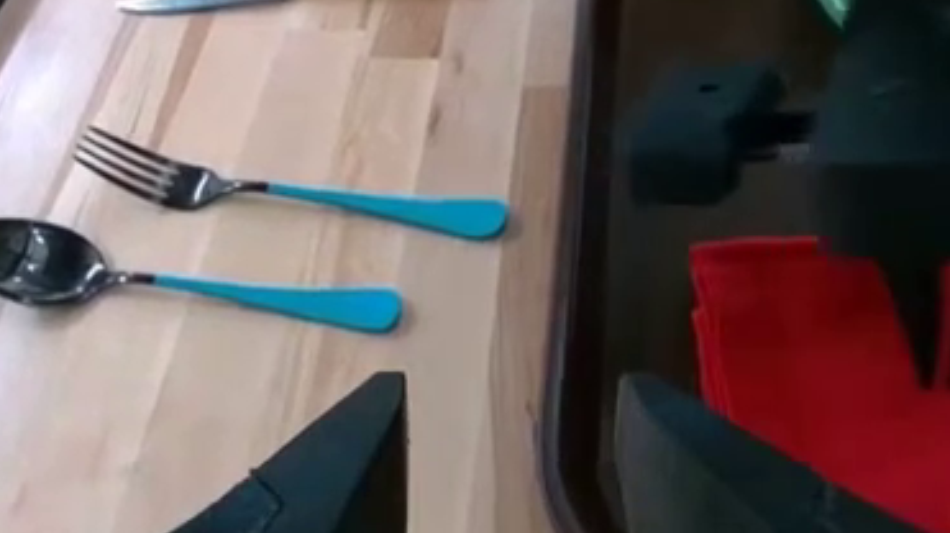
To line up with the gripper, the fork at <177, 185> must be moved to the right in this image.
Horizontal move in the image needed to bring the spoon at <29, 262> to the fork at <177, 185>: right.
